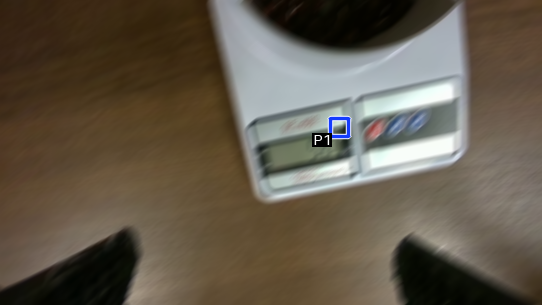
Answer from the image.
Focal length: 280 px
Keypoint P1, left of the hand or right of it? Right
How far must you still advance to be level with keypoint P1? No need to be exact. ~0.11 meters
